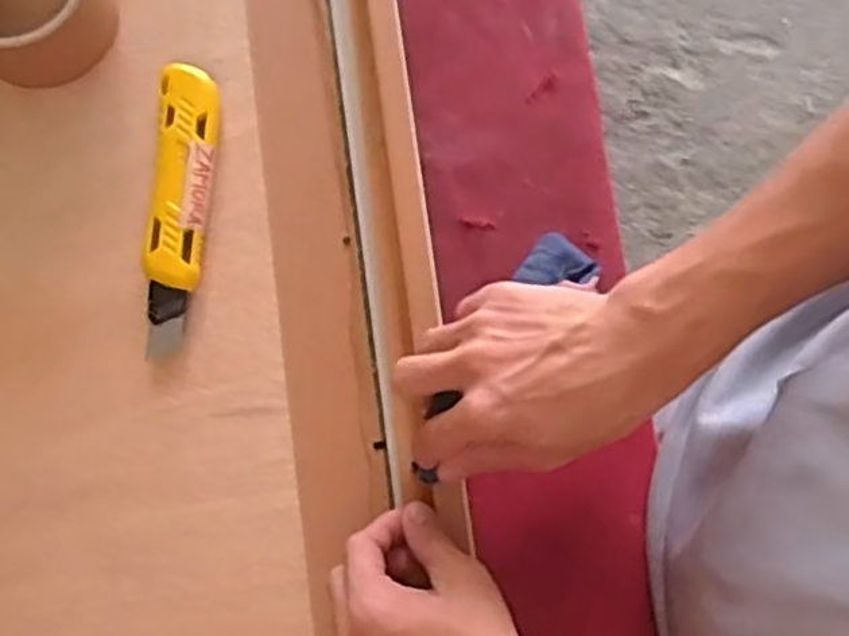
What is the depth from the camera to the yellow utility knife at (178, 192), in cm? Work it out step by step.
Opposite edges: (195, 66), (164, 355)
Physical size across the line of sight ≈ 16.3 cm
Size in pixels = √((195 − 164)² + (355 − 66)²) = 291 px
Focal length ≈ 860 px
Depth = focal length × physical size / size in pixels = 860 × 16.3 / 291 = 48.2 cm
